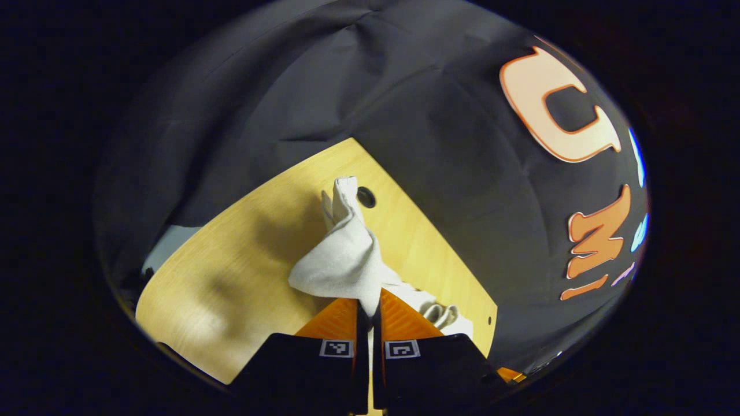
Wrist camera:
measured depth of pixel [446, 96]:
337 mm
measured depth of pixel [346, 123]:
474 mm
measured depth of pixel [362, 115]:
464 mm
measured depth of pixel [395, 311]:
92 mm
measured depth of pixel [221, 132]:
319 mm
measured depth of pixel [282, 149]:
440 mm
